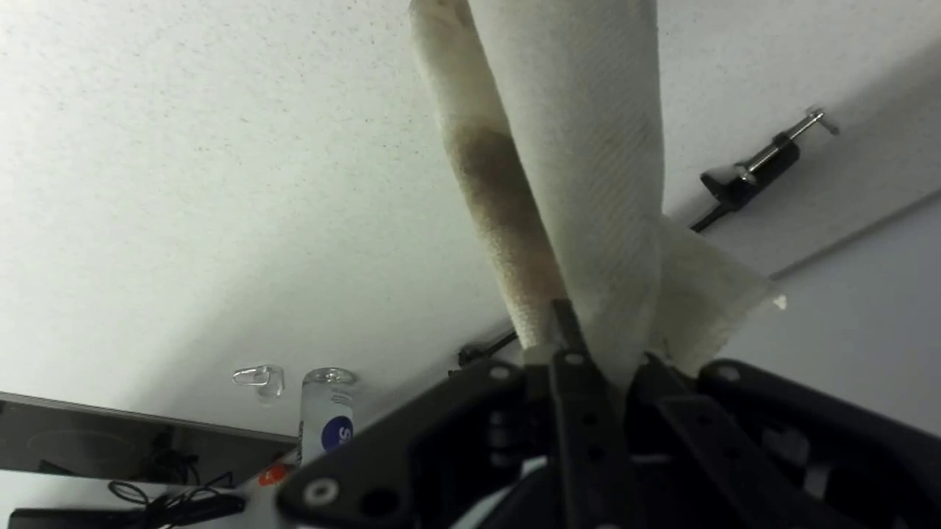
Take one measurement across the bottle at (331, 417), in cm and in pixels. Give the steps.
Physical span ≈ 7.1 cm
Edge pixels: (300, 415), (352, 419)
Apparent span = √((352 − 300)² + (419 − 415)²) = 52 px
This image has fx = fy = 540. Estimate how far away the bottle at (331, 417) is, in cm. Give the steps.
Depth = focal length × physical span / apparent span = 540 × 7.1 / 52 = 73.7 cm
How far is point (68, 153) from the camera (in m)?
0.428
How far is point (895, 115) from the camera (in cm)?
51.0
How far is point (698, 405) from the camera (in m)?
0.101
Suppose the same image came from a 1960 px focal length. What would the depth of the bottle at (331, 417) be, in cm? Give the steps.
Depth = focal length × physical span / apparent span = 1960 × 7.1 / 52 = 267.6 cm
